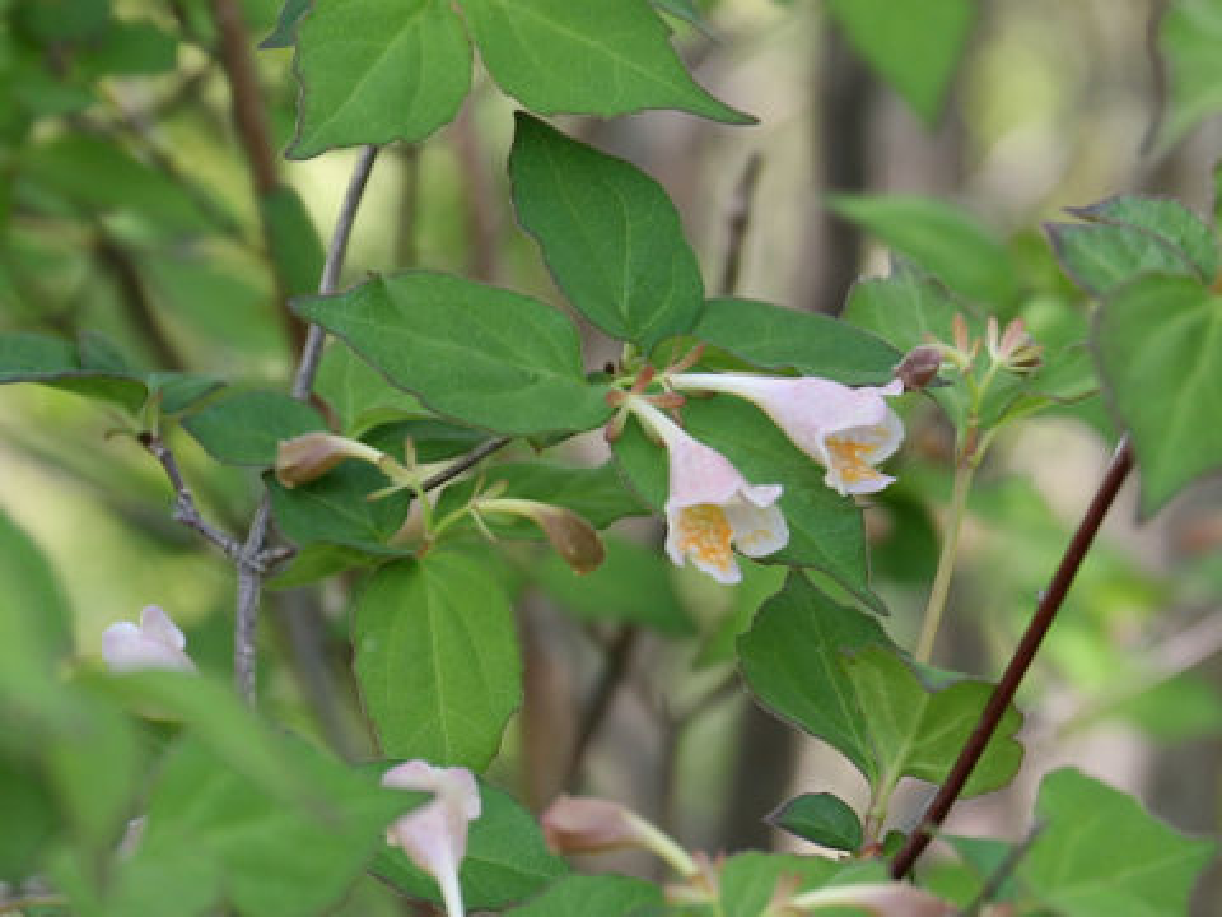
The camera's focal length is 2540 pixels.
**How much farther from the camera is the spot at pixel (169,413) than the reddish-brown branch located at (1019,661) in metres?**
0.046 m

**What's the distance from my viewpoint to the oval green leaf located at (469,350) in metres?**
0.317 m

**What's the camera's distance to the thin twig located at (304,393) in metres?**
0.350 m

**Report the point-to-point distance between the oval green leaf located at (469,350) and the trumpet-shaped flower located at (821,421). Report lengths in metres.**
0.045 m

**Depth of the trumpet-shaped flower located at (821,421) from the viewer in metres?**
0.314 m

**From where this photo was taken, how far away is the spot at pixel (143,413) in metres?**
0.345 m

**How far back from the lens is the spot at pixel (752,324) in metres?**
0.333 m

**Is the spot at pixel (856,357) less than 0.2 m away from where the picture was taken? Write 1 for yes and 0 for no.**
0

